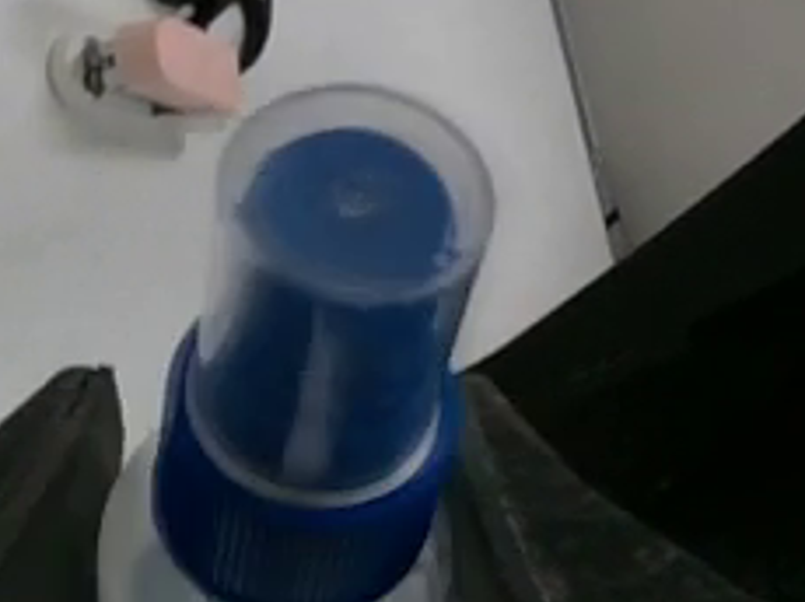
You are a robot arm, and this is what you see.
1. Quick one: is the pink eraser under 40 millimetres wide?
yes
